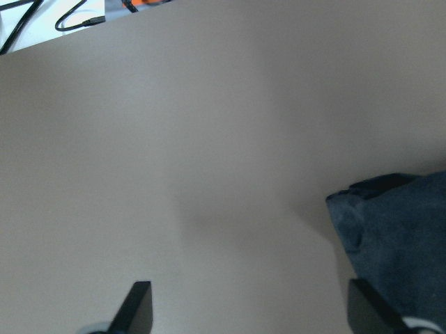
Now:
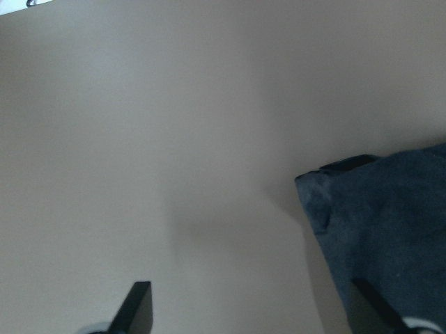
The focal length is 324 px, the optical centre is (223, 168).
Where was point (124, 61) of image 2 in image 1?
[156, 84]
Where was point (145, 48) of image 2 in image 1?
[176, 71]
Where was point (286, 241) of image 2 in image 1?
[317, 258]
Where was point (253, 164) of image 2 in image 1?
[283, 184]
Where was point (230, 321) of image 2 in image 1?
out of view
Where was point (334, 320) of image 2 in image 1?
out of view
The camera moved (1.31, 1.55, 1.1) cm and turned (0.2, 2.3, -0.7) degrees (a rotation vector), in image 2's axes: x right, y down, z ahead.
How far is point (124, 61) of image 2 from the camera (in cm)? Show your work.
Same point in image 1: (156, 84)
Lens distortion: small
Without the rotation = (156, 84) rotated by (-0.2, -2.3, 0.7) degrees = (143, 84)
Parallax in y = 84 - 61 = 23 px
Pixels from centre = 84 - 168 = -84 px
Depth = (focal length · move down - pixels from centre · move ahead) / parallax = (324 · 1.55 - (-84) · 1.1) / 23 = (502.2 - (-92.4)) / 23 = 594.6 / 23 = 25.9 cm
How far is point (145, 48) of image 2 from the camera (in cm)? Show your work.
Same point in image 1: (176, 71)
Lens distortion: small
Without the rotation = (176, 71) rotated by (-0.2, -2.3, 0.7) degrees = (164, 71)
Parallax in y = 71 - 48 = 23 px
Pixels from centre = 71 - 168 = -97 px
Depth = (focal length · move down - pixels from centre · move ahead) / parallax = (324 · 1.55 - (-97) · 1.1) / 23 = (502.2 - (-106.7)) / 23 = 608.9 / 23 = 26.5 cm
